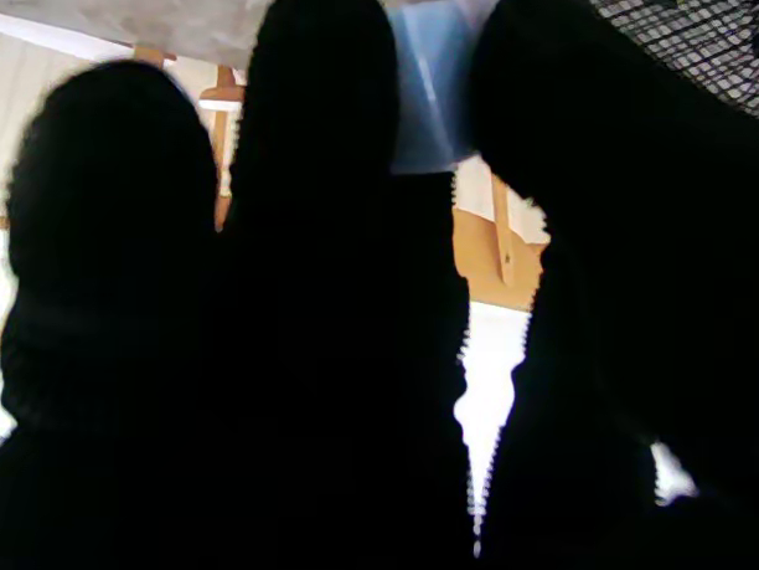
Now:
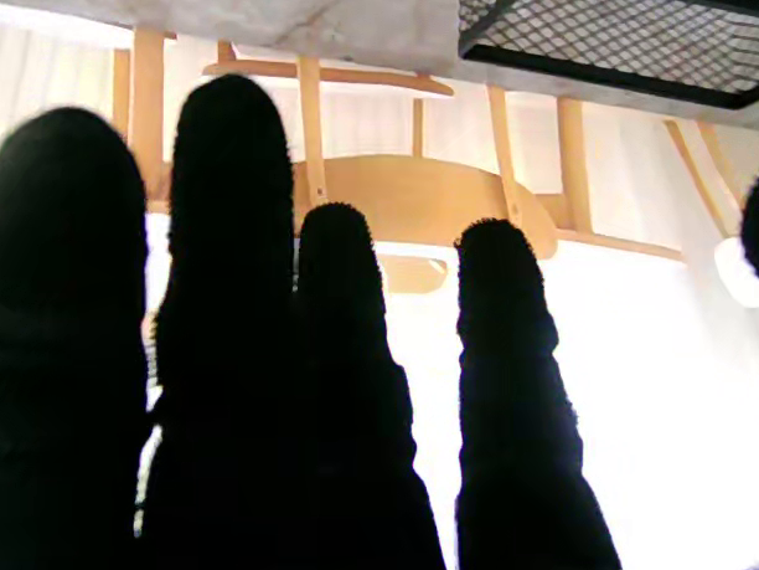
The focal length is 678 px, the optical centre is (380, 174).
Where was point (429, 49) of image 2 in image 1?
hidden
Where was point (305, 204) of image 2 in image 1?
hidden
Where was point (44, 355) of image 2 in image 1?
on the gripper
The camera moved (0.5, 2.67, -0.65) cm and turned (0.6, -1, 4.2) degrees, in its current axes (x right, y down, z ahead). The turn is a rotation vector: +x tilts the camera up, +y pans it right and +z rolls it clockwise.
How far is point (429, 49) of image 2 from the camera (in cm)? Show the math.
Match in image 1: hidden, so can't triangulate
Estimated depth: about 40.2 cm
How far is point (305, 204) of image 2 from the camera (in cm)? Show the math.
Match in image 1: hidden, so can't triangulate
Estimated depth: about 36.7 cm
